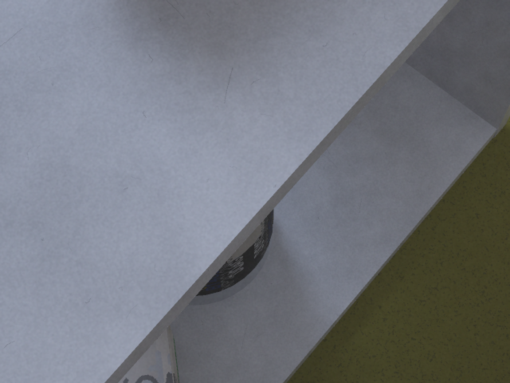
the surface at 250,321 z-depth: 19.6 in
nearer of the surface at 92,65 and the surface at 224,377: the surface at 92,65
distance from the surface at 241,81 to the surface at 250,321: 9.7 in
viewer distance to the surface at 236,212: 10.0 in
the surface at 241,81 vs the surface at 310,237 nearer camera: the surface at 241,81
